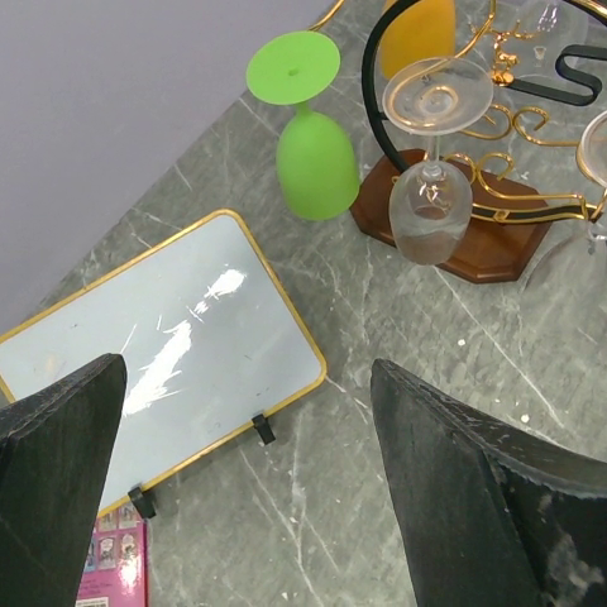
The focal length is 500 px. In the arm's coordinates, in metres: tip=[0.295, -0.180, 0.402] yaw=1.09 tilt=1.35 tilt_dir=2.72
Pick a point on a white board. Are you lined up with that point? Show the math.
White board: at (211, 338)
Where the gripper would land, going straight down: (361, 500)
Offset right in the image ≈ -0.132 m
Offset up in the image ≈ 0.152 m
Image right, in the arm's axes = (cos(yaw), sin(yaw)) = (cos(1.09), sin(1.09)) = (0.462, 0.887)
Image up, in the arm's axes = (-sin(yaw), cos(yaw)) = (-0.887, 0.462)
Move = offset right * image right + offset up * image up = -0.132 * (0.462, 0.887) + 0.152 * (-0.887, 0.462) = (-0.196, -0.047) m
New position = tip + move = (0.295, -0.180) + (-0.196, -0.047) = (0.099, -0.227) m
Distance to move = sqrt((-0.196)^2 + (-0.047)^2) = 0.202 m
Lined up (within 0.02 m)? 0.202 >= 0.02, so no
